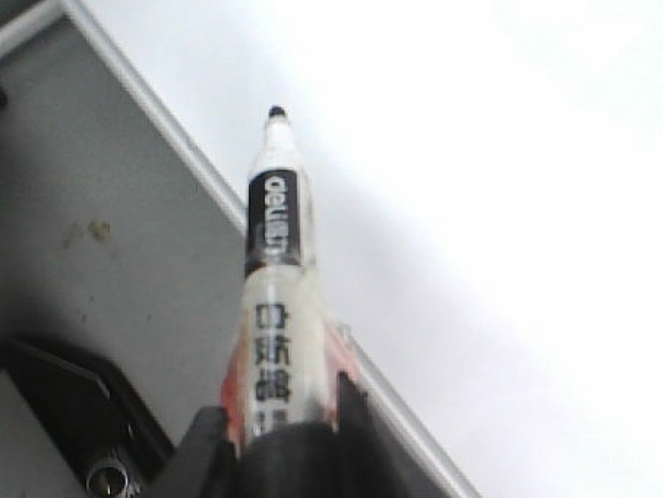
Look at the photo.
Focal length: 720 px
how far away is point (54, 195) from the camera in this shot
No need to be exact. 113 centimetres.
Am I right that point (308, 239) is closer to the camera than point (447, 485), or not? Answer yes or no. Yes.
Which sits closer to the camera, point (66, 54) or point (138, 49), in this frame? Point (138, 49).
